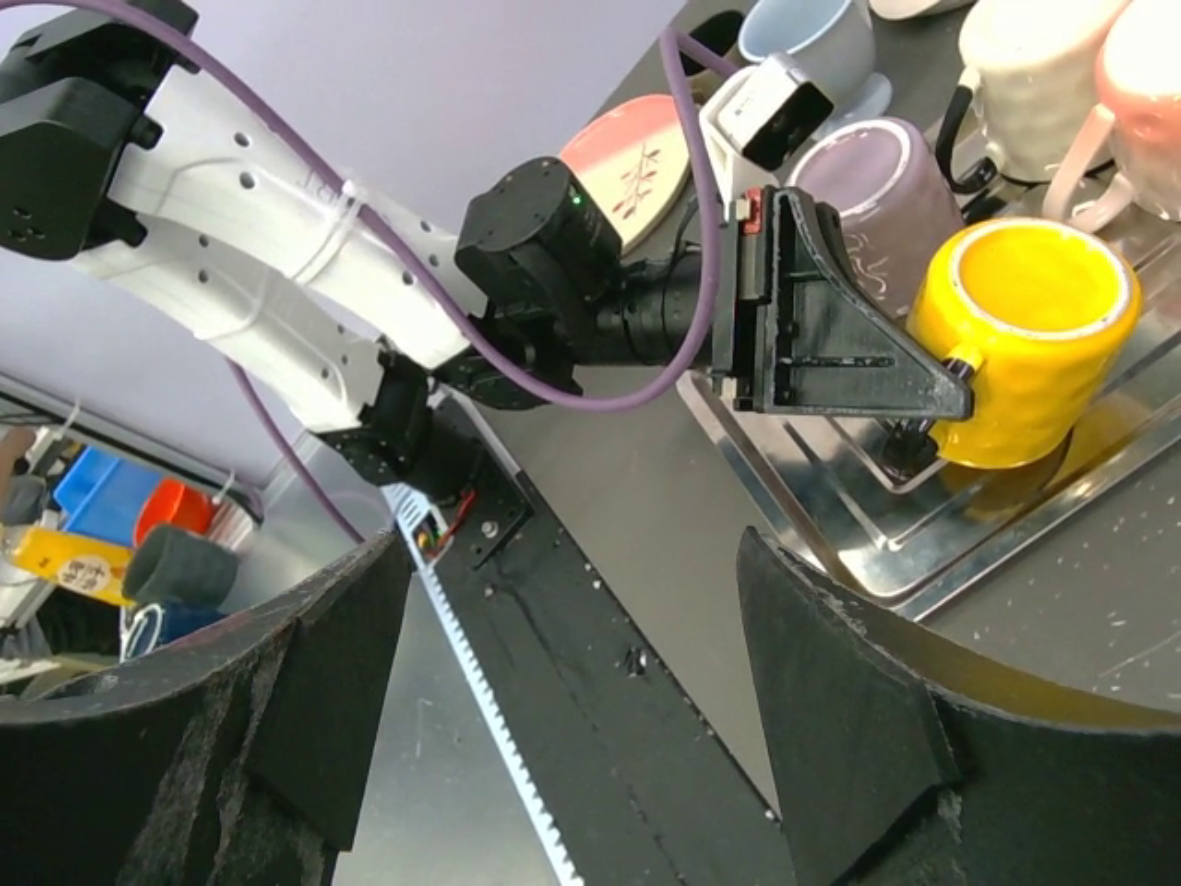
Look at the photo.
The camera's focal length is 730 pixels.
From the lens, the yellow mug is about 12.3 in away.
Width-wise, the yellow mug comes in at 3.2 in.
